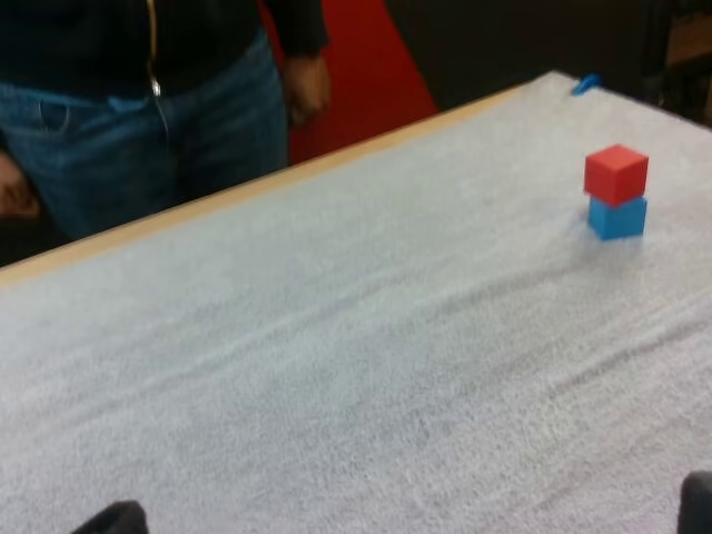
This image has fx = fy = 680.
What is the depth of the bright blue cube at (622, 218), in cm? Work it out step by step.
True size ≈ 5.1 cm
Edges: (589, 218), (645, 218)
Apparent size = 645 − 589 = 56 px
Distance from the camera = focal length × true size / apparent size = 680 × 5.1 / 56 = 61.9 cm
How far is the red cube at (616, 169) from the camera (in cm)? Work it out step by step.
True size ≈ 5.8 cm
Edges: (614, 206), (618, 145)
Apparent size = √((618 − 614)² + (206 − 145)²) = 61 px
Distance from the camera = focal length × true size / apparent size = 680 × 5.8 / 61 = 64.7 cm
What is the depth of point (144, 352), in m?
0.625
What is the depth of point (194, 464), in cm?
51.2
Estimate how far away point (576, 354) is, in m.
0.539
